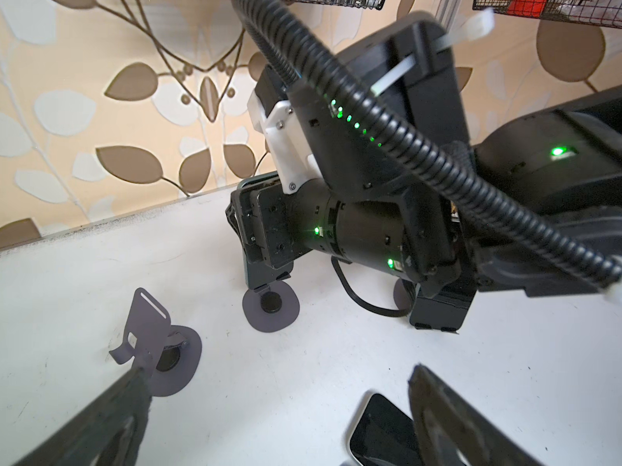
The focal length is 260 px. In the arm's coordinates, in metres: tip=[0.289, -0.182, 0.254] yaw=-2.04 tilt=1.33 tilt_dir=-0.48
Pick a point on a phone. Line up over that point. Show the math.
Phone: at (381, 442)
Spot straight below the gripper: below the picture
Error right in the picture ≈ 0.119 m
Error up in the picture ≈ 0.035 m
Picture right, in the arm's axes = (cos(yaw), sin(yaw)) = (cos(-2.04), sin(-2.04)) = (-0.452, -0.892)
Picture up, in the arm's axes = (-sin(yaw), cos(yaw)) = (0.892, -0.452)
Move = error right * picture right + error up * picture up = 0.119 * (-0.452, -0.892) + 0.035 * (0.892, -0.452) = (-0.023, -0.122) m
New position = tip + move = (0.289, -0.182) + (-0.023, -0.122) = (0.266, -0.304) m
Distance to move = sqrt((-0.023)^2 + (-0.122)^2) = 0.124 m
Lined up before the move (within 0.02 m)? 0.124 >= 0.02, so no
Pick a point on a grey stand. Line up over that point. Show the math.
Grey stand: at (156, 343)
Spot straight below the gripper: below the picture
Error right in the picture ≈ -0.119 m
Error up in the picture ≈ 0.098 m
Picture right, in the arm's axes = (cos(yaw), sin(yaw)) = (cos(-2.04), sin(-2.04)) = (-0.452, -0.892)
Picture up, in the arm's axes = (-sin(yaw), cos(yaw)) = (0.892, -0.452)
Move = error right * picture right + error up * picture up = -0.119 * (-0.452, -0.892) + 0.098 * (0.892, -0.452) = (0.141, 0.062) m
New position = tip + move = (0.289, -0.182) + (0.141, 0.062) = (0.430, -0.120) m
Distance to move = sqrt(0.141^2 + 0.062^2) = 0.154 m
Lined up before the move (within 0.02 m)? 0.154 >= 0.02, so no
